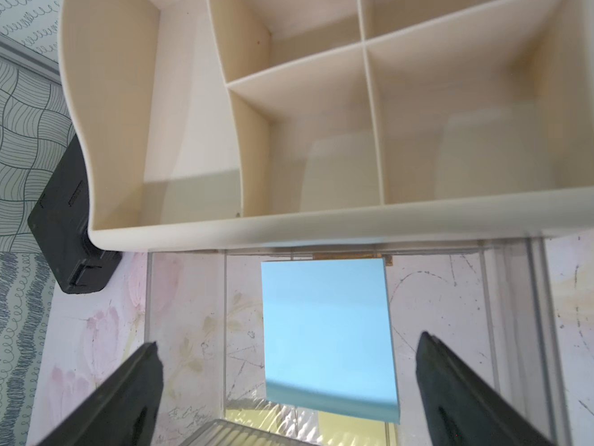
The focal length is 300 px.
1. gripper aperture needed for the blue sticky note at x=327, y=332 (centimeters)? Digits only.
7.5
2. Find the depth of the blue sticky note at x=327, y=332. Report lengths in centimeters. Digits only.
17.0
